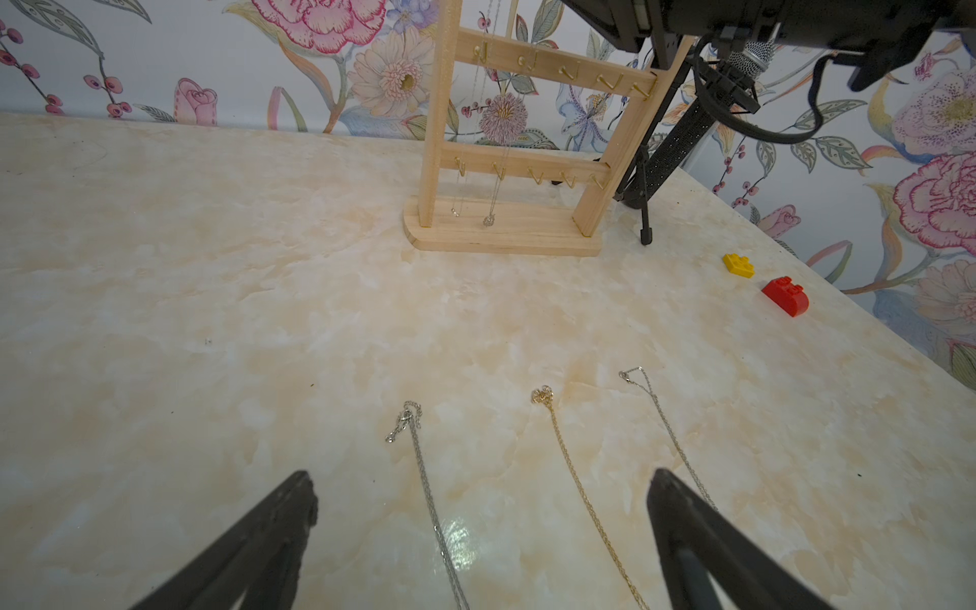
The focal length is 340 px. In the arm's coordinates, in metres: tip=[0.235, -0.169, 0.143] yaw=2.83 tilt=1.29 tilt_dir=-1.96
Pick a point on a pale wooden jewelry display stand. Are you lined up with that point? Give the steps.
Pale wooden jewelry display stand: at (530, 230)
Going straight down, the gripper lands at: (427, 583)
Error right in the picture ≈ 0.088 m
Error up in the picture ≈ 0.324 m
Picture right, in the arm's axes = (cos(yaw), sin(yaw)) = (cos(2.83), sin(2.83)) = (-0.952, 0.307)
Picture up, in the arm's axes = (-sin(yaw), cos(yaw)) = (-0.307, -0.952)
Move = error right × picture right + error up × picture up = 0.088 × (-0.952, 0.307) + 0.324 × (-0.307, -0.952) = (-0.183, -0.281) m
Target = tip + move = (0.235, -0.169) + (-0.183, -0.281) = (0.052, -0.450) m
Distance to move = √((-0.183)² + (-0.281)²) = 0.335 m
Lined up (within 0.02 m)? 0.335 ≥ 0.02, so no
